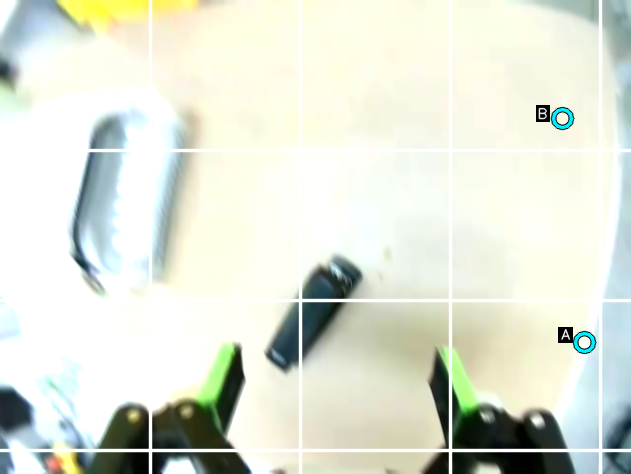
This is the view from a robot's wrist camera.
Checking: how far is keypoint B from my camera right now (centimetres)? roughly 27.5 cm
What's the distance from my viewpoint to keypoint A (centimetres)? roughly 27.1 cm
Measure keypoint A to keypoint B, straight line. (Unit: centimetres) roughly 22.2 cm
